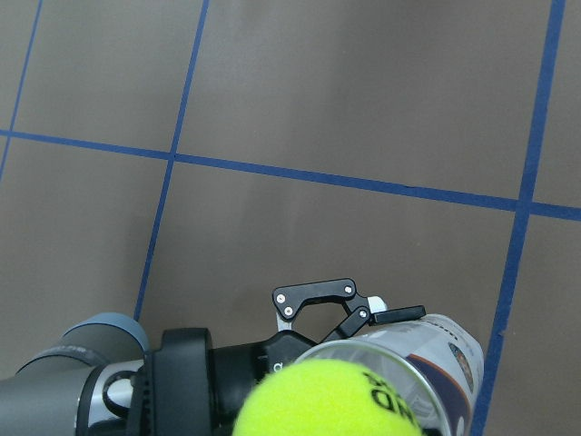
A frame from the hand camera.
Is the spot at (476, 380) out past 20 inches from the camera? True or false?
False
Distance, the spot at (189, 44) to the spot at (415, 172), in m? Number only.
0.348
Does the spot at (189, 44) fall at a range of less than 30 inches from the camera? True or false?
True
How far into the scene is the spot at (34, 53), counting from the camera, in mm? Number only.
727
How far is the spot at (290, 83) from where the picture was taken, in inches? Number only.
18.3
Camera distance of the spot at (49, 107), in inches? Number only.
27.0
